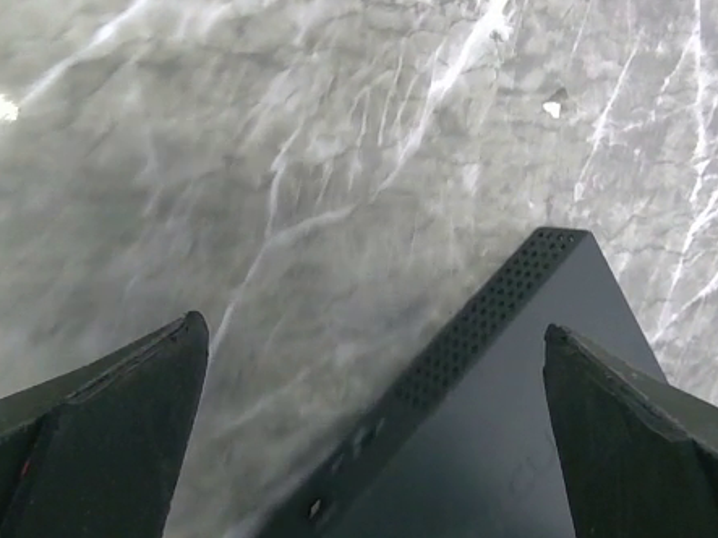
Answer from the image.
estimated depth of the spot at (334, 162) (cm): 20
the spot at (101, 493) z-depth (cm): 10
the spot at (101, 493)–the spot at (334, 162) distance (cm): 12
